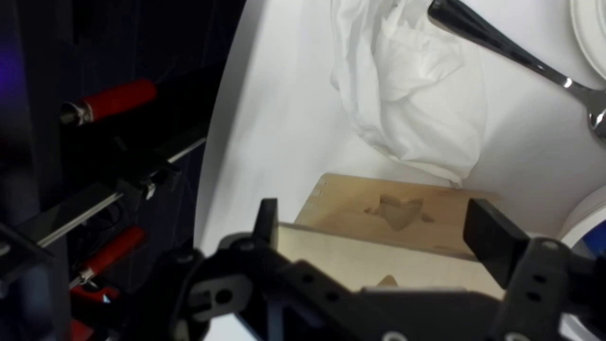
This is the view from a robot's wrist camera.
Q: How far away does the lid at 371,208 sit from the point where this was shot in centimeters? Return JSON.
A: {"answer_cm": 25.3}
Q: the depth at the crumpled tissue at 421,94 in centimeters? Return JSON.
A: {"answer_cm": 22.9}
Q: Camera-to-spot at pixel 175,310 range in centimeters? Return JSON.
A: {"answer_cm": 8.5}
Q: How much deeper does the spot at pixel 410,186 sit in the image than the spot at pixel 552,83 in centimeters? Return JSON.
A: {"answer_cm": 5.8}
Q: In this picture, how far from the camera is the spot at pixel 360,309 in centimeters? Return JSON.
A: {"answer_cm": 7.8}
